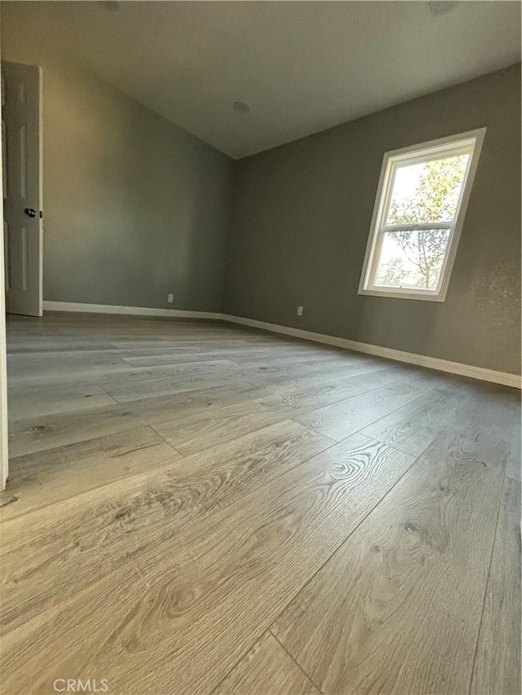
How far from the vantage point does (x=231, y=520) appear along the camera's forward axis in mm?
627

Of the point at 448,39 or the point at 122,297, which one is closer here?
the point at 448,39

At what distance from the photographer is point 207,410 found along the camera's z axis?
3.80 feet

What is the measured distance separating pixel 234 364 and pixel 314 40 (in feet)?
8.92

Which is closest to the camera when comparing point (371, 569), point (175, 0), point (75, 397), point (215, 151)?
point (371, 569)

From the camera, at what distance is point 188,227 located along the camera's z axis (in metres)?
4.14

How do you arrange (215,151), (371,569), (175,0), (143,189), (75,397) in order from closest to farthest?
1. (371,569)
2. (75,397)
3. (175,0)
4. (143,189)
5. (215,151)

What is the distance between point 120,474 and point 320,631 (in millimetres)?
541

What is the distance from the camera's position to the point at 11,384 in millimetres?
1128

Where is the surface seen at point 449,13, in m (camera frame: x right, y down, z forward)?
(1.31, -2.32, 1.98)

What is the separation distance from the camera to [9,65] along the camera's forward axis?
2346 millimetres

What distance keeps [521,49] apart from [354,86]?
1250 mm

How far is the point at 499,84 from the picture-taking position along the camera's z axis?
7.80ft

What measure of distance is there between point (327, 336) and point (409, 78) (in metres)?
2.54

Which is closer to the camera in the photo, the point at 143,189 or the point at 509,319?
the point at 509,319

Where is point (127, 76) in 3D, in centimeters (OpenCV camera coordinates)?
(-139, -283, 297)

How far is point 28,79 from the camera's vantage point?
2.38 meters

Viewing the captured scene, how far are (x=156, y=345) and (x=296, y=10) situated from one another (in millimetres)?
2708

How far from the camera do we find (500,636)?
47 centimetres

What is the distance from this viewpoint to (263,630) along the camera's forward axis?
428 mm

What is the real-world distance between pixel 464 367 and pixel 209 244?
12.2 ft

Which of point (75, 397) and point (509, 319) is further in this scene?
point (509, 319)

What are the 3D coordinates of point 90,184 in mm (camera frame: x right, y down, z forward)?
(-1906, -1820, 3182)
